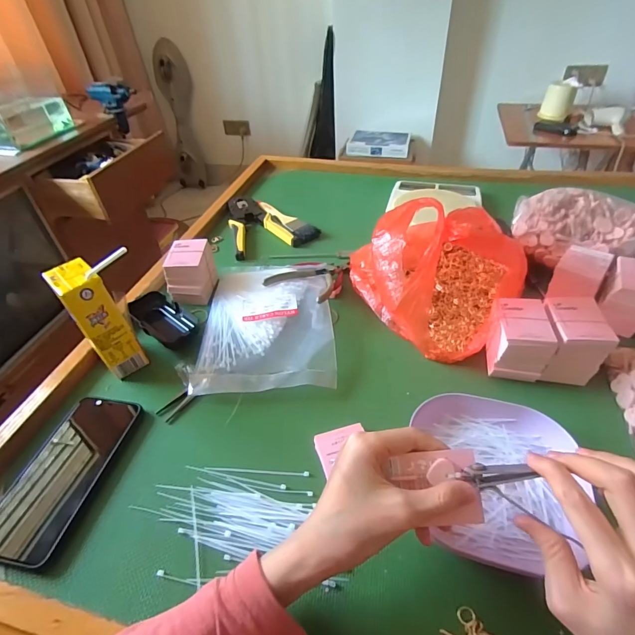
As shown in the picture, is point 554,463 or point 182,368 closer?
point 554,463

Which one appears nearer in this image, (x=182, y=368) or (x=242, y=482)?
(x=242, y=482)

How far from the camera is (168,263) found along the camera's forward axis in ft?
1.634

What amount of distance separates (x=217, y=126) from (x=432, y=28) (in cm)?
119.6

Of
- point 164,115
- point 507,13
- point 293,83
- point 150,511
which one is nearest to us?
point 150,511

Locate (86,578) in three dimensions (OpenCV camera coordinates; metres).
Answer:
(-0.183, 0.207, 0.304)

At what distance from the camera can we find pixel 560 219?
19.95 inches

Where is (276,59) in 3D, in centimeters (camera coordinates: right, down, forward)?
(-20.0, -127.1, 189.1)

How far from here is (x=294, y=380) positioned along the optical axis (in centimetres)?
41.7

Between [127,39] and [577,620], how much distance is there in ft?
8.112

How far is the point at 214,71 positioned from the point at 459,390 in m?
2.206

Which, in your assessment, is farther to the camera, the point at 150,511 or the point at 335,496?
the point at 150,511

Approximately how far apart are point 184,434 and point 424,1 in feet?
5.900

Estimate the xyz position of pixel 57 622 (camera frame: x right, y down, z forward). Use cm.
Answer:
(-18.1, 21.2, 26.6)

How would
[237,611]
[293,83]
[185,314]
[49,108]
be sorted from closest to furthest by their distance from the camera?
1. [237,611]
2. [185,314]
3. [49,108]
4. [293,83]

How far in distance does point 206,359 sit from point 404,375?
9.17 inches

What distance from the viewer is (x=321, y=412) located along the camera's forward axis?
0.420 m

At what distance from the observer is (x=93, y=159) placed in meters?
1.131

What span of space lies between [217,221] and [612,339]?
601 mm

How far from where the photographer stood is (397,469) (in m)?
0.267

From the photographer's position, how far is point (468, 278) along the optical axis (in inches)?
20.86

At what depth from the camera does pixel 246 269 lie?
1.895 feet

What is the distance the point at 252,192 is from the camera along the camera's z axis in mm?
770
